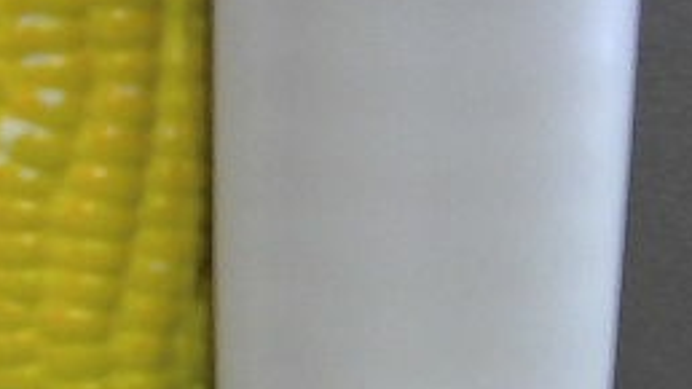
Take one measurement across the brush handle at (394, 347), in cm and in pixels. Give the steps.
Actual span ≈ 3.6 cm
Edge pixels: (218, 346), (612, 350)
Span in pixels = √((612 - 218)² + (350 - 346)²) = 394 px
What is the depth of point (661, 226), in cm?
17.0
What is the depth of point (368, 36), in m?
0.10
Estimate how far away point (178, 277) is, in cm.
13.2
